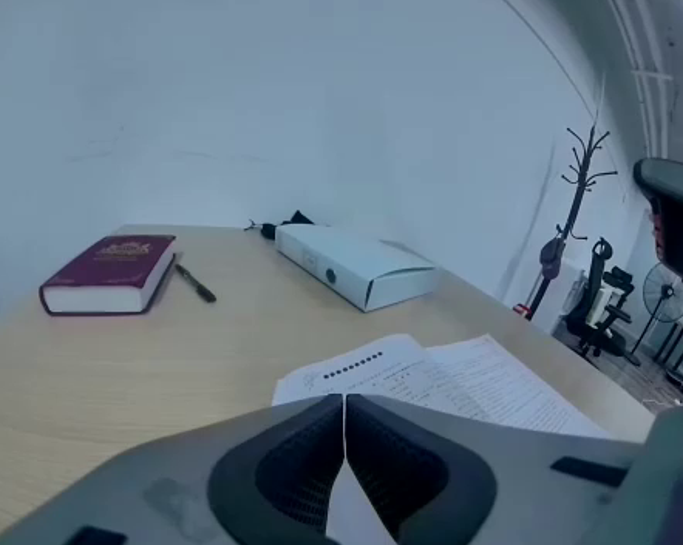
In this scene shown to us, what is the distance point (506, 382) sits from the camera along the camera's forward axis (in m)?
0.24

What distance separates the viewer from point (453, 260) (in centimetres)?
111.6

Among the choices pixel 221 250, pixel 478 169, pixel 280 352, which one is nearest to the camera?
pixel 280 352

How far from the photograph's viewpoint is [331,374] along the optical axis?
0.721 ft

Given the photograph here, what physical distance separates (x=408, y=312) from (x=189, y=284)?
0.37 meters

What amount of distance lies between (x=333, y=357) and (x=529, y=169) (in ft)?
5.02

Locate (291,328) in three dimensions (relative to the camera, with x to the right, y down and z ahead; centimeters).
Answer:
(-6.5, 7.2, 29.4)

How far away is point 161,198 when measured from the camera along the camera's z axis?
57.1cm

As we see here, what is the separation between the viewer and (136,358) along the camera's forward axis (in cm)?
18.2

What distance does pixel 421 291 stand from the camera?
0.47m

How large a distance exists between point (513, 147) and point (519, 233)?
1.796ft

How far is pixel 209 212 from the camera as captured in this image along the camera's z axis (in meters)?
0.65

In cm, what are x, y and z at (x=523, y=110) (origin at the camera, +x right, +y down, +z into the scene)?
(94.7, -85.6, 90.1)

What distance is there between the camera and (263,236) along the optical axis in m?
0.65

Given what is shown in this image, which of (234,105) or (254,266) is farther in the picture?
(234,105)

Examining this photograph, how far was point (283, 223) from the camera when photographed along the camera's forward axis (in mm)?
736

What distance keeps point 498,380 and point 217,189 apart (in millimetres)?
789

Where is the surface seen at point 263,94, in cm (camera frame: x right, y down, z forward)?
(-22.1, -51.3, 56.1)

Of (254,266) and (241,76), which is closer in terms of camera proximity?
(254,266)

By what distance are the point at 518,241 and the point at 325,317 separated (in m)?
1.52

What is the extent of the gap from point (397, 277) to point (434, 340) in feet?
0.39

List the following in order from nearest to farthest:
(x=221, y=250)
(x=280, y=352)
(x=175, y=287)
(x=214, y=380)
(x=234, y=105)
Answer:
(x=214, y=380), (x=280, y=352), (x=175, y=287), (x=221, y=250), (x=234, y=105)
